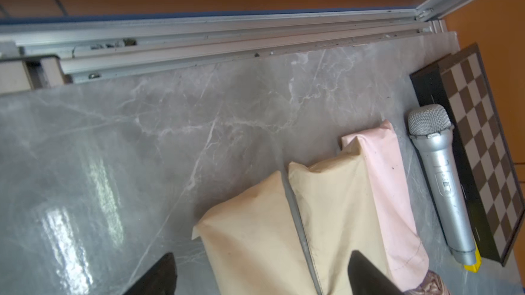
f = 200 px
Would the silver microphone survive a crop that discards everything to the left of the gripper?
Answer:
yes
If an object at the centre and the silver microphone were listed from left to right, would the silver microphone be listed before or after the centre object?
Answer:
after
